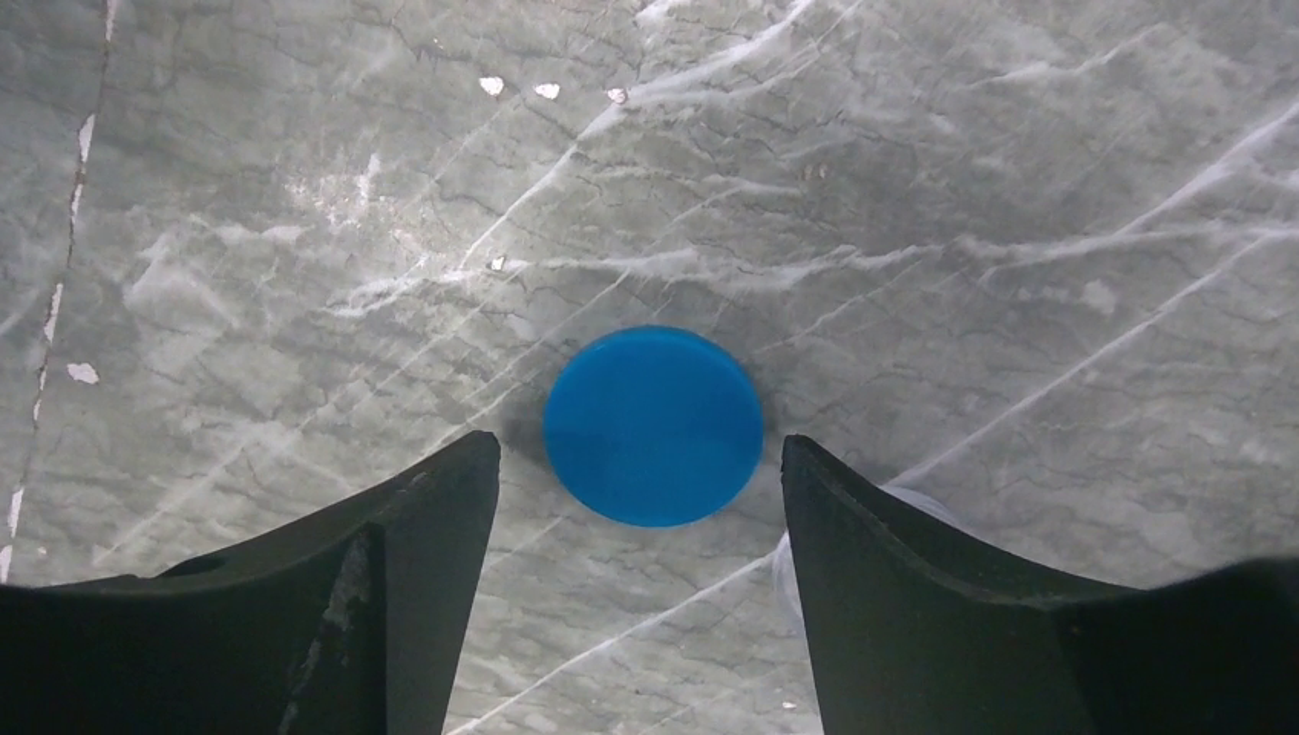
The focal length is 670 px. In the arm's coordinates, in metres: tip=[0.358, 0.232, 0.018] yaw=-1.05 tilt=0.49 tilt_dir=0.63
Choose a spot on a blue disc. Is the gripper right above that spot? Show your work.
Blue disc: at (651, 421)
Where the gripper would land: (637, 441)
Error right in the image ≈ 0.003 m
Error up in the image ≈ 0.005 m
Image right, in the arm's axes = (cos(yaw), sin(yaw)) = (cos(-1.05), sin(-1.05)) = (0.498, -0.867)
Image up, in the arm's axes = (-sin(yaw), cos(yaw)) = (0.867, 0.498)
Move = error right × image right + error up × image up = 0.003 × (0.498, -0.867) + 0.005 × (0.867, 0.498) = (0.006, 0.000) m
Goal = tip + move = (0.358, 0.232) + (0.006, 0.000) = (0.364, 0.232) m
Length of the move = √(0.006² + 0.000²) = 0.006 m
Lined up (within 0.02 m)? 0.006 < 0.02, so yes
